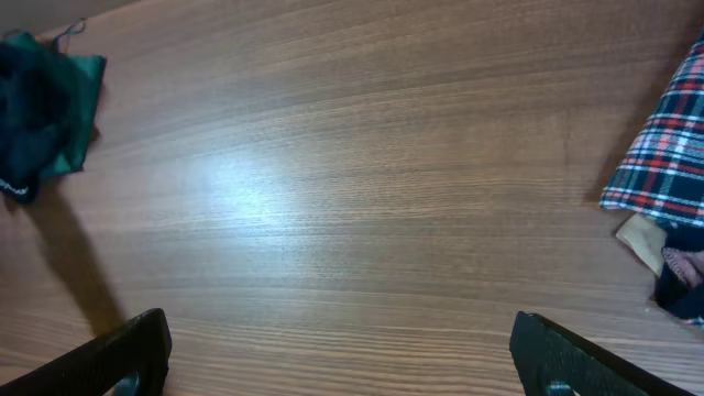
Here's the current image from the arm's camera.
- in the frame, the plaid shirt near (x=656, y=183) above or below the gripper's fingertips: Above.
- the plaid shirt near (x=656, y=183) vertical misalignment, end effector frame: Down: 0.044 m.
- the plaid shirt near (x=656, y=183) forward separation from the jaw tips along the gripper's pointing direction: 0.211 m.
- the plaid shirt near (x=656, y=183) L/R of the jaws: Right.
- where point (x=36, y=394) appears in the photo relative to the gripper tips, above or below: Below.
